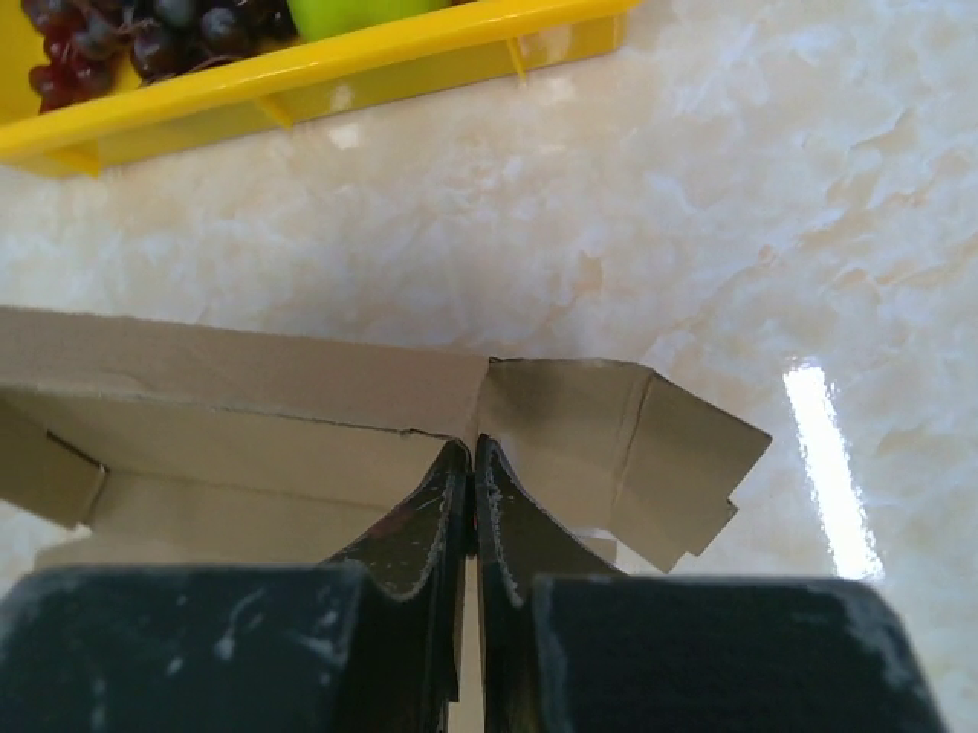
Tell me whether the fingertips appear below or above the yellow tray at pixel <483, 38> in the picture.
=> Below.
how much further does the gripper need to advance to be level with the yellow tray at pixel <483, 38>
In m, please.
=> 0.179 m.
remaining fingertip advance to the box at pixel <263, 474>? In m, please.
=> 0.043 m.
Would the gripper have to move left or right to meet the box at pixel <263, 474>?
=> Left.
